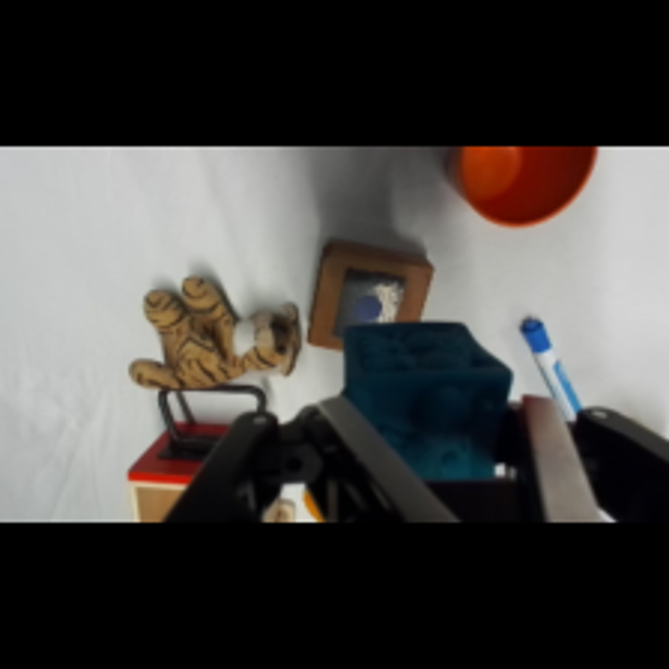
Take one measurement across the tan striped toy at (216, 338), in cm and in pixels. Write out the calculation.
Actual size ≈ 8.0 cm
Opposite edges: (216, 291), (216, 383)
Size in pixels = 383 − 291 = 92 px
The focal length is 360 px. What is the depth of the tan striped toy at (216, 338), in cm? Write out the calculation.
Depth = focal length × actual size / size in pixels = 360 × 8.0 / 92 = 31.3 cm
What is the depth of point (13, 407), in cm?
39.7
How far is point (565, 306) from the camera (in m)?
0.32
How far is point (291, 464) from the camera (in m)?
0.11
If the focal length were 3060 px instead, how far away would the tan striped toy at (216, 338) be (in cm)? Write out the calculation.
Depth = focal length × actual size / size in pixels = 3060 × 8.0 / 92 = 266.1 cm
